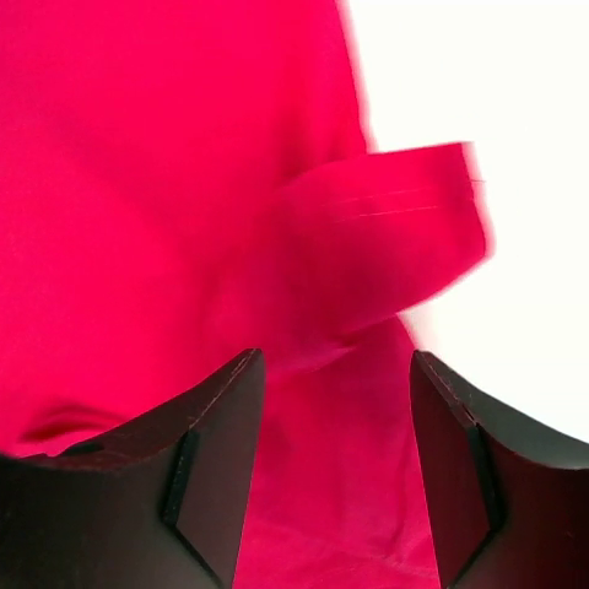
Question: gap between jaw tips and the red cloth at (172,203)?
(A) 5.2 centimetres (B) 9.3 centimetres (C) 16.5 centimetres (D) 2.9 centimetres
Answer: B

